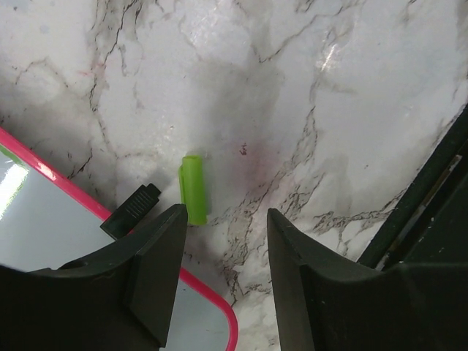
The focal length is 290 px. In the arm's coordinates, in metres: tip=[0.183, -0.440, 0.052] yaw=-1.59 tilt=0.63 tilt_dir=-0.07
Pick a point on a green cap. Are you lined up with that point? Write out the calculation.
Green cap: at (191, 171)
Going straight down, the gripper lands at: (223, 195)
Offset right in the picture ≈ -0.018 m
Offset up in the picture ≈ 0.018 m
Picture right, in the arm's axes = (cos(yaw), sin(yaw)) = (cos(-1.59), sin(-1.59)) = (-0.019, -1.000)
Picture up, in the arm's axes = (-sin(yaw), cos(yaw)) = (1.000, -0.019)
Move = offset right × picture right + offset up × picture up = -0.018 × (-0.019, -1.000) + 0.018 × (1.000, -0.019) = (0.018, 0.018) m
Target = tip + move = (0.183, -0.440) + (0.018, 0.018) = (0.201, -0.422) m
Distance to move = √(0.018² + 0.018²) = 0.025 m
Lined up (within 0.02 m)? 0.025 ≥ 0.02, so no
